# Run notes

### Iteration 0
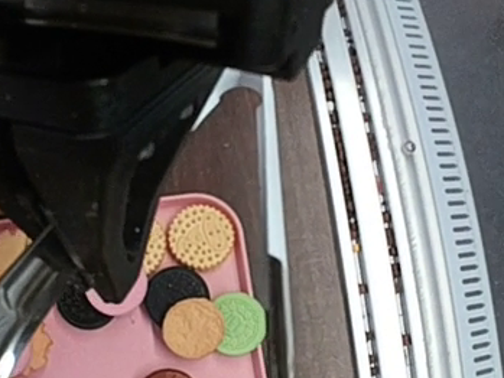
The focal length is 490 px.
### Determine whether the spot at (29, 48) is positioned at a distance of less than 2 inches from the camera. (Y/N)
N.

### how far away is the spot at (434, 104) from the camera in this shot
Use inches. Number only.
16.2

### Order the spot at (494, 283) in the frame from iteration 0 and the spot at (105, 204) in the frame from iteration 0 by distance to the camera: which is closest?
spot at (105, 204) in the frame from iteration 0

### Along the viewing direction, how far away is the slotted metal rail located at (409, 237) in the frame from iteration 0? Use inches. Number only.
14.7


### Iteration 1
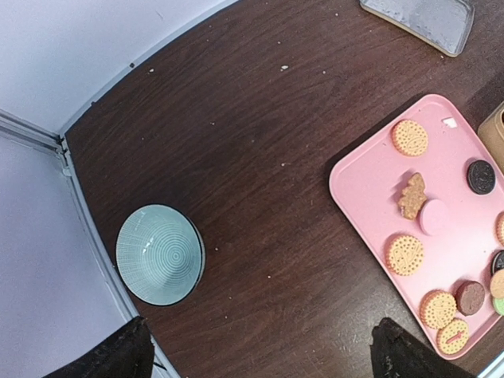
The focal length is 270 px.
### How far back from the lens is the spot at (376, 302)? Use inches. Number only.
10.8


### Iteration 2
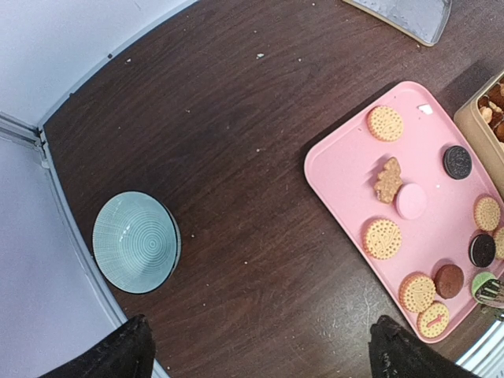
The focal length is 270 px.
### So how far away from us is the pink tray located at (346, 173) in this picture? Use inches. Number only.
11.9

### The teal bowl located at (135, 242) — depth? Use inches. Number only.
11.5


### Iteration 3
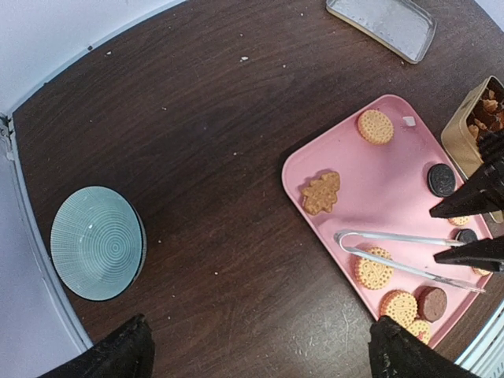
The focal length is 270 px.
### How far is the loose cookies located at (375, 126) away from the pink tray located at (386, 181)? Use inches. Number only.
2.7

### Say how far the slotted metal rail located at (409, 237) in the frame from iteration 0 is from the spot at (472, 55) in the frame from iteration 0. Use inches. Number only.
8.1

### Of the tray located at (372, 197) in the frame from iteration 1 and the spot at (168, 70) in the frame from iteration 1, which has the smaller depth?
tray located at (372, 197) in the frame from iteration 1

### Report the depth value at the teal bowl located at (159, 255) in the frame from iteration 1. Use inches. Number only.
12.0

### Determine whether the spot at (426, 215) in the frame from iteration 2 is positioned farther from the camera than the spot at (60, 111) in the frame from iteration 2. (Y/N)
N.

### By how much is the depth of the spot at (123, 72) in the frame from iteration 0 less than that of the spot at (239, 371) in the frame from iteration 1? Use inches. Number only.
8.4

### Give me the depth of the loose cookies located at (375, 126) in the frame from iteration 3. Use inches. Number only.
11.8

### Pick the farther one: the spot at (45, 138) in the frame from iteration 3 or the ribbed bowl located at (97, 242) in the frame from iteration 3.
spot at (45, 138) in the frame from iteration 3

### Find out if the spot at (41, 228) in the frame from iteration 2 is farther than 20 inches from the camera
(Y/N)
N.

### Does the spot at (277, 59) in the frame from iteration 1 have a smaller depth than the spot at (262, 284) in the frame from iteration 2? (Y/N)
N.

